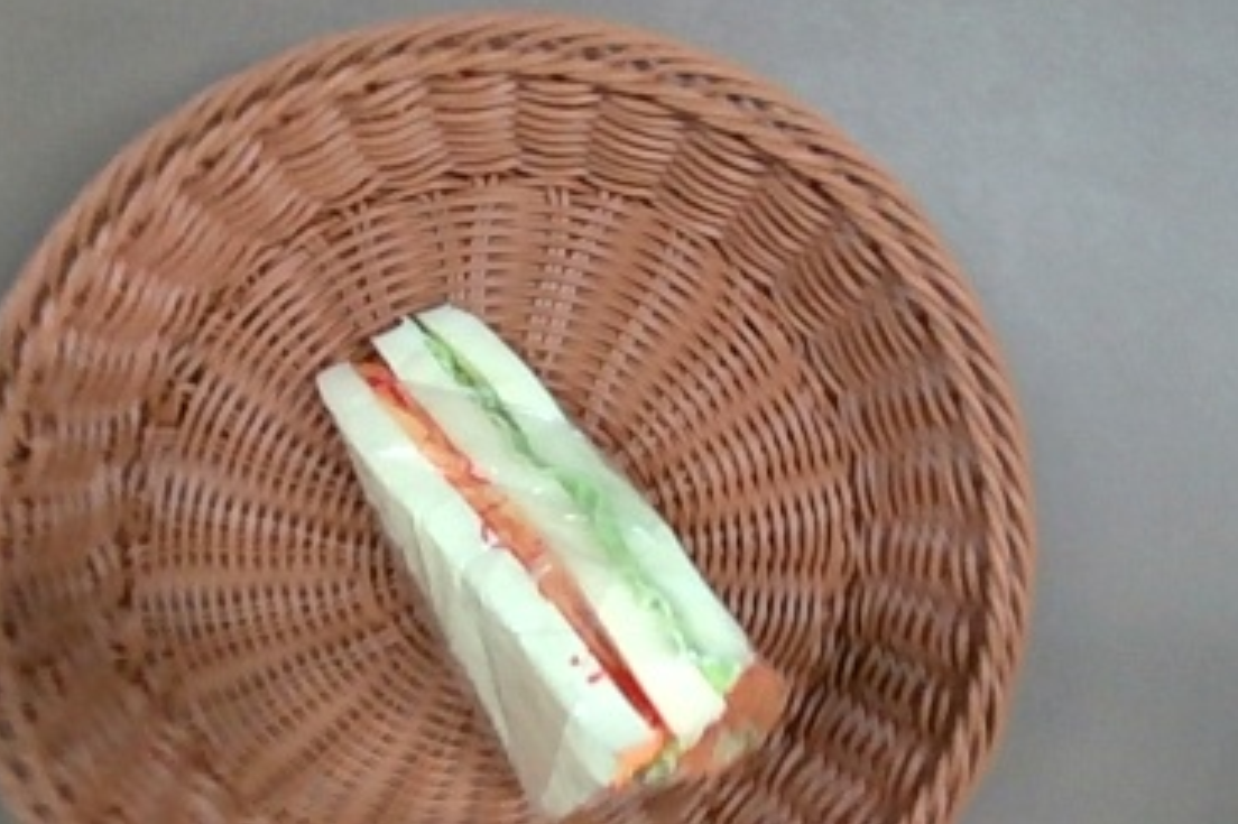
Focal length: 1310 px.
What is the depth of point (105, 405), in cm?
35.9
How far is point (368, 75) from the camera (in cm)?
31.9
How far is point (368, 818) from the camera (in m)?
0.400
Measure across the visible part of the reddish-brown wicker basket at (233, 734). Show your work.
Actual span ≈ 28.6 cm
Edges: (18, 816), (951, 265)
Span in the image = sqrt((951 - 18)^2 + (816 - 265)^2) = 1084 px
